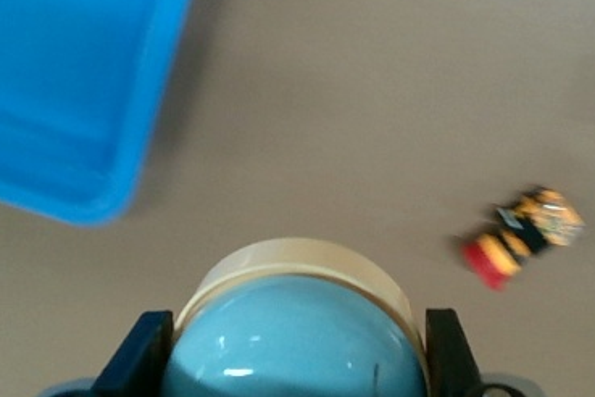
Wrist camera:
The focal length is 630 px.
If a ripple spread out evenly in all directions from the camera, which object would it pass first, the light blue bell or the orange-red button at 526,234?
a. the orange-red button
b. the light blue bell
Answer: b.
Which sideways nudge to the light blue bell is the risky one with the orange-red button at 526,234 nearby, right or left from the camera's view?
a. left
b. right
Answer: b.
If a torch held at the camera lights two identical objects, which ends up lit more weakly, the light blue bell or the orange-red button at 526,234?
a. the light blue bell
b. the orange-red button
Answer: b.
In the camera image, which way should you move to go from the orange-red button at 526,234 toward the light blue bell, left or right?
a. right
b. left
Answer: b.
